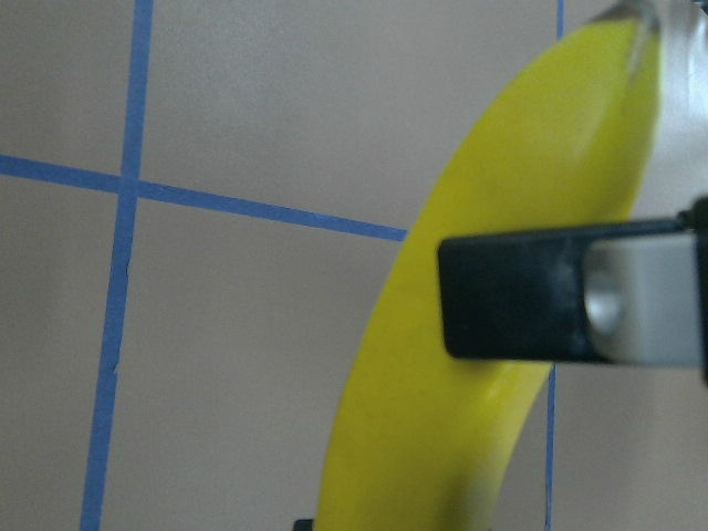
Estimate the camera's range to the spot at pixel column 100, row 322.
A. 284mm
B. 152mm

A

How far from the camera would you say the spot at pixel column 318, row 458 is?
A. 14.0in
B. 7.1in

A

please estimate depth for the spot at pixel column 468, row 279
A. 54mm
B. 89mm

B

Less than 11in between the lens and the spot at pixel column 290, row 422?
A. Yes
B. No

B

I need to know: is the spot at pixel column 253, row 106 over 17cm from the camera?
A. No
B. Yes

B

